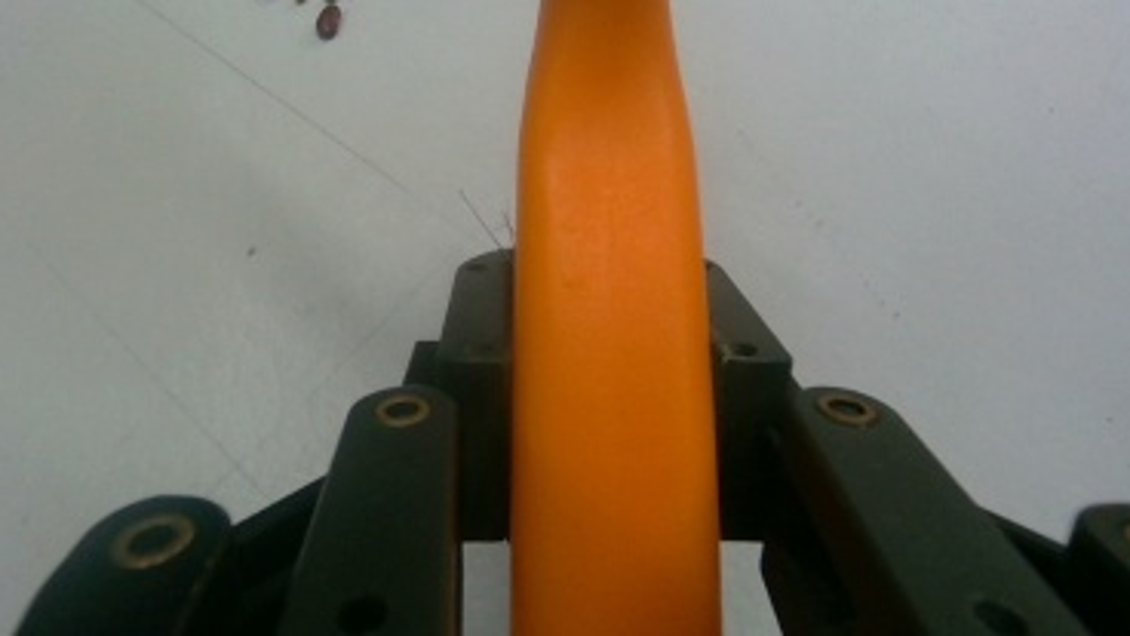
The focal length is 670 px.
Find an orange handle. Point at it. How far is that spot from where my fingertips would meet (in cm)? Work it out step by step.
Where the fingertips would meet: at (576, 318), depth ≈ 11.2 cm
Orange handle: at (612, 425), depth ≈ 7.4 cm
Forward = object depth - fingertip depth = 7.4 - 11.2 = -3.8 cm
Right of the fingertips ≈ 0.1 cm
Down from the fingertips ≈ 0.9 cm
Distance = √(forward² + right² + down²) = √((-3.8)² + 0.1² + 0.9²) = 3.9 cm
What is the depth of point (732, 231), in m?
0.205
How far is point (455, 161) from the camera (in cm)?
22.3
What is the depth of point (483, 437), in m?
0.079
